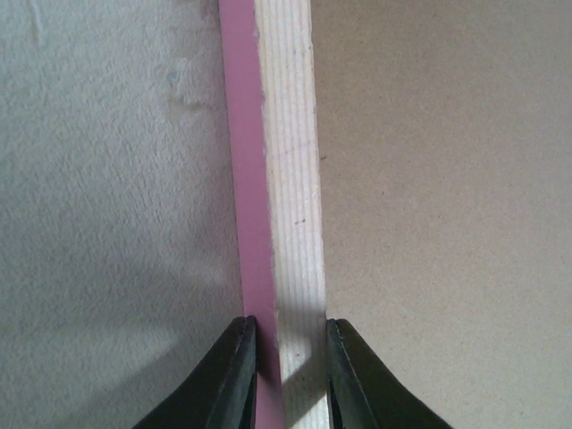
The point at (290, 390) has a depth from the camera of 0.08 m.
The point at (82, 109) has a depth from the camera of 0.08 m.
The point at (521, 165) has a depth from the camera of 0.18 m.
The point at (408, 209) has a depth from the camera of 0.13 m.
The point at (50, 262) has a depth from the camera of 0.08 m.
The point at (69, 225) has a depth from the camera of 0.08 m.
